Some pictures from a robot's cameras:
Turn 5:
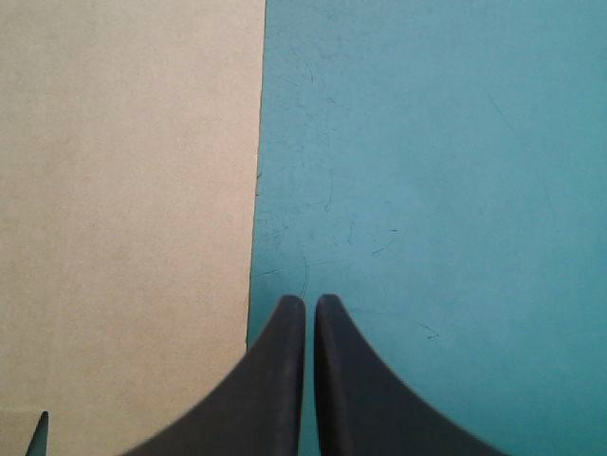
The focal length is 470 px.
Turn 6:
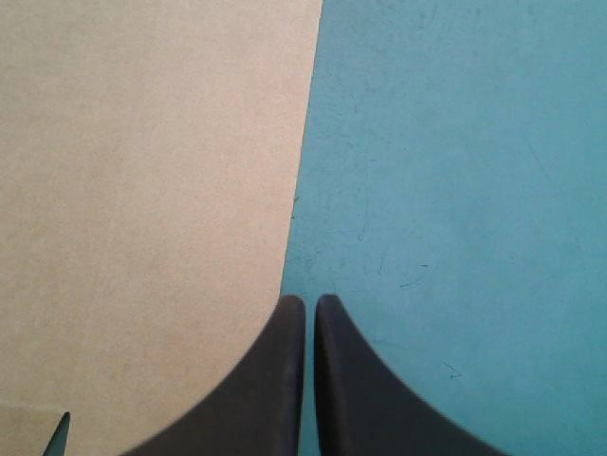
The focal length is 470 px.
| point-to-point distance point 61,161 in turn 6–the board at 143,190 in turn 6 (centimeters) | 5.0 |
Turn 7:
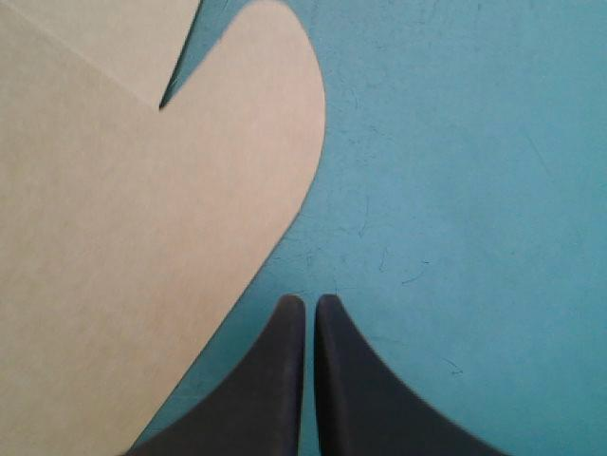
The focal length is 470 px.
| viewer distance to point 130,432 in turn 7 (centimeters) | 24.8 |
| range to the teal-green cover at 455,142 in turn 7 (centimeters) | 30.1 |
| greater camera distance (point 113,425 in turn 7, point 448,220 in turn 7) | point 448,220 in turn 7 |
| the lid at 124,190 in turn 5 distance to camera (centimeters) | 27.0 |
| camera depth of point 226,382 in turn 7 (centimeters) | 8.0 |
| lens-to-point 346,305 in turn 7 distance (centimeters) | 27.4 |
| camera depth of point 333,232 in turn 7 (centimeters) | 28.2 |
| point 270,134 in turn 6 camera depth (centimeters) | 29.0 |
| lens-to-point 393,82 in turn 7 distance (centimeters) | 30.5 |
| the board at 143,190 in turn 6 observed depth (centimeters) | 27.5 |
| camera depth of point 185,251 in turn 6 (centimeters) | 27.1 |
